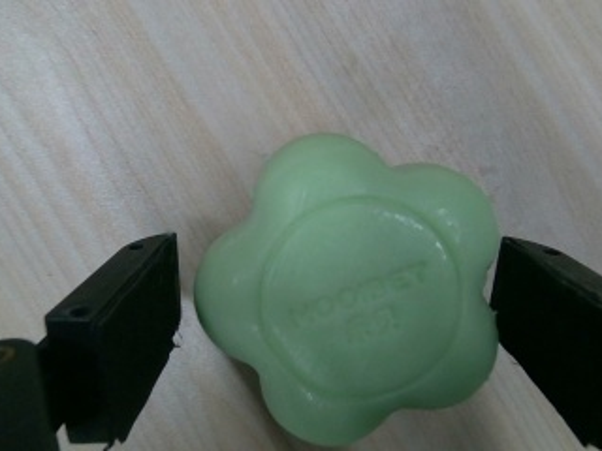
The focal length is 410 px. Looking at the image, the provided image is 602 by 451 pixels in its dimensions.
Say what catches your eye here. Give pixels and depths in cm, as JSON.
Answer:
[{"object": "green flower-shaped soap", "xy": [348, 299], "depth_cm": 7.7}]

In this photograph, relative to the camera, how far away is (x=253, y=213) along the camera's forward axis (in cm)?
8.1

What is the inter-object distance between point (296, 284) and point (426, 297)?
0.03 metres

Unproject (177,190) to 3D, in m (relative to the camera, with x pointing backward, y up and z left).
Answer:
(-0.109, 0.009, 0.033)

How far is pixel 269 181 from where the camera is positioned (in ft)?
0.26

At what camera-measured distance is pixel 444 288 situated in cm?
7.8

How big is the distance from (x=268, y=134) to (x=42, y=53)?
6.3 cm

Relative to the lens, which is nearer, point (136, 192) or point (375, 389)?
point (375, 389)

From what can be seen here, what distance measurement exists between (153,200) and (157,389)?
53 millimetres

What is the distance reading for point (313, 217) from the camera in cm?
7.7

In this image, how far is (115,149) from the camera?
0.11 meters

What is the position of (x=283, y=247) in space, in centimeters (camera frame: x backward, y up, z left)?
(-7.7, -0.4, 0.3)

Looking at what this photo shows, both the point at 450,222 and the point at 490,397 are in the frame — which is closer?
the point at 450,222

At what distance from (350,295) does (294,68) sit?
64 mm

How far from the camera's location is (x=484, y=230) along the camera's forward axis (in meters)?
0.08

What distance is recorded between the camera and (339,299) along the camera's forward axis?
0.08 meters

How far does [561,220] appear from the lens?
0.11m
